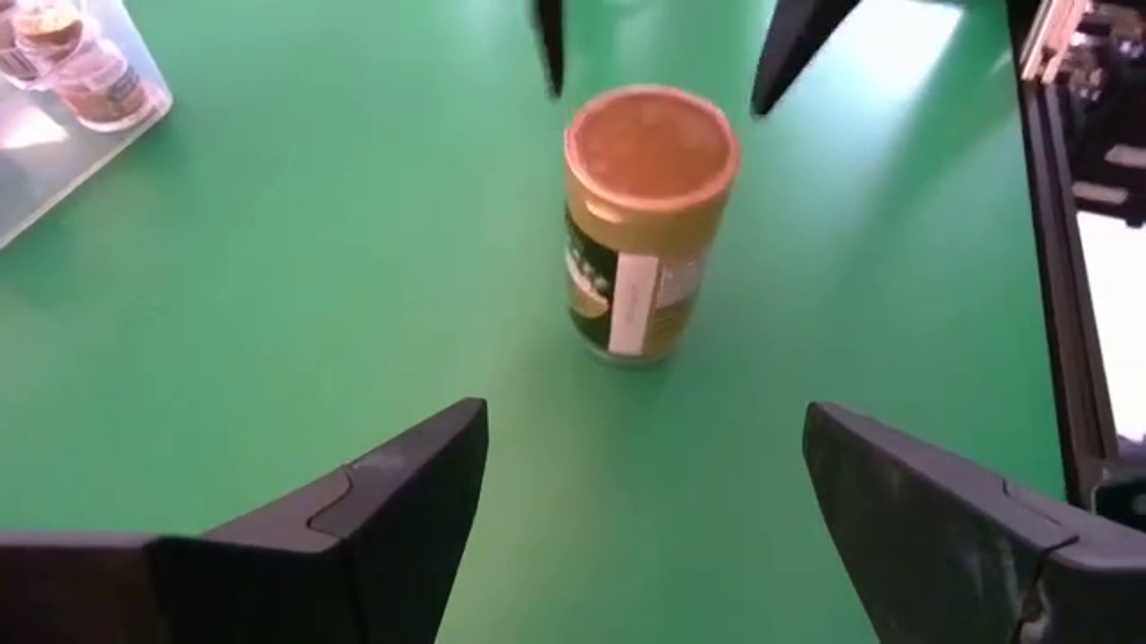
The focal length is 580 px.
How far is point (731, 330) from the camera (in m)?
0.284
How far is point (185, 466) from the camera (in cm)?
24.6
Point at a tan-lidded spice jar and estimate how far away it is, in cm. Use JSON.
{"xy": [649, 226], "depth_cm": 18.9}
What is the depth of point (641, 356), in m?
0.264
